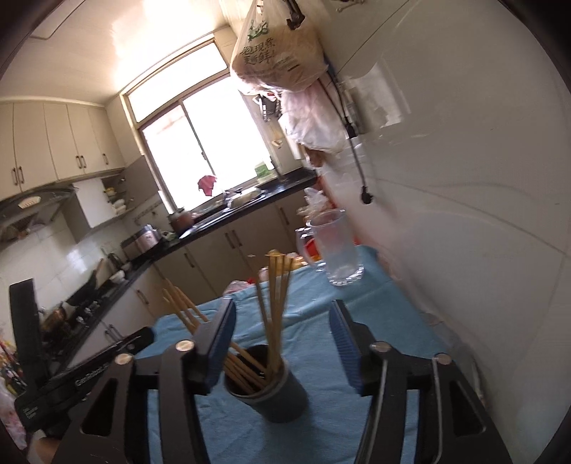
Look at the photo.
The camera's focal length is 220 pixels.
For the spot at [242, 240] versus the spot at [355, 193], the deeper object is the spot at [242, 240].
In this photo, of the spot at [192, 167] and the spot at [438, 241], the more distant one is the spot at [192, 167].
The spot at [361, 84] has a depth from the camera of 0.34 m.
